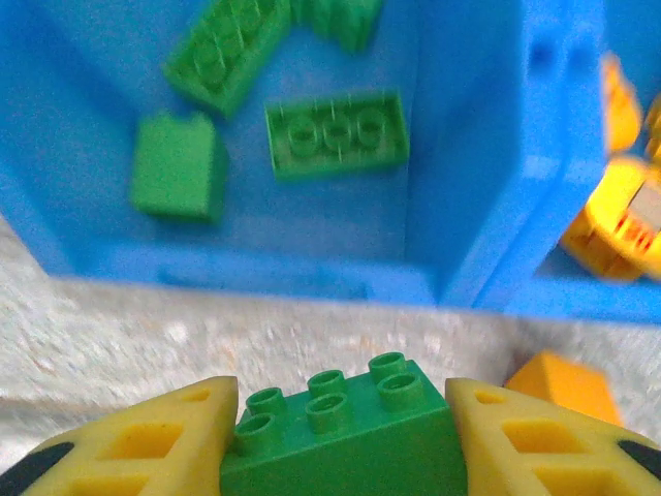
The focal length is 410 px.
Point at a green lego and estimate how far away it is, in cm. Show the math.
Pixel: (180, 171)
Opposite edges: (174, 218), (185, 121)
Apparent size = sqrt((185 - 174)^2 + (218 - 121)^2) = 98 px
Actual size ≈ 4.2 cm
Depth = focal length * actual size / apparent size = 410 * 4.2 / 98 = 17.6 cm
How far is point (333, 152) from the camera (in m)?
0.19
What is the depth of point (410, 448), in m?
0.08
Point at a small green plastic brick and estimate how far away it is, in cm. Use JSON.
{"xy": [368, 434], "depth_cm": 7.7}
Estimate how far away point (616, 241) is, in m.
0.18
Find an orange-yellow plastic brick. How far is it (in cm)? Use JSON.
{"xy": [574, 386], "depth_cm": 17.4}
